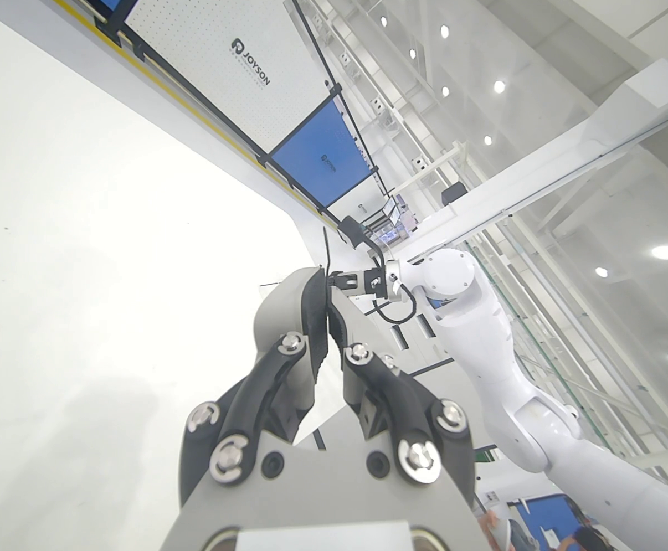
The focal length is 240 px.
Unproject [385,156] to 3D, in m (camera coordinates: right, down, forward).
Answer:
(0.897, -2.112, 4.413)

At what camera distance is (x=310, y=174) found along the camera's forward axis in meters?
2.517

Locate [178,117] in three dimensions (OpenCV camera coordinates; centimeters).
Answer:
(-92.1, -92.9, 140.7)

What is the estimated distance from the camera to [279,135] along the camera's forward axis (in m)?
2.015

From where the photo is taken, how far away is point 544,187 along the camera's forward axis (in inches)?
105.78

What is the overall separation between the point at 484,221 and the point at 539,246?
170.7 centimetres

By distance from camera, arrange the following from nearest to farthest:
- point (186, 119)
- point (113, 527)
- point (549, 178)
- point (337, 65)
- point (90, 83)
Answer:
point (113, 527), point (90, 83), point (186, 119), point (549, 178), point (337, 65)

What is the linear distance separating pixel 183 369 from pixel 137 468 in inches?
3.42

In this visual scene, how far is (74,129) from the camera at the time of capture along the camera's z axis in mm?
273

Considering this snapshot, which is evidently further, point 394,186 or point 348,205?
point 394,186

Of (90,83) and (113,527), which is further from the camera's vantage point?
(90,83)

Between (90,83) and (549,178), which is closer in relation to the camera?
(90,83)

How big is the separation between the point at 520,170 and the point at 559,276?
84.12 inches

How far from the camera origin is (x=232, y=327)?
0.347 m

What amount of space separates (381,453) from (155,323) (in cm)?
28.2

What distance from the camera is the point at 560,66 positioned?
2.765 meters

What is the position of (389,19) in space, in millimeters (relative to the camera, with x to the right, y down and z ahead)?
(905, -4258, 4150)

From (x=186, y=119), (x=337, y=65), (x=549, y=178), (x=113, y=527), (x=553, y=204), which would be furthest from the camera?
(x=337, y=65)

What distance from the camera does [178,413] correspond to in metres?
0.233

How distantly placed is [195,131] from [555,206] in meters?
4.447

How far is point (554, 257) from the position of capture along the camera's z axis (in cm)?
402.5

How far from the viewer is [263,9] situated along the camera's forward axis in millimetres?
1355

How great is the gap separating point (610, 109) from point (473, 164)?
1921mm
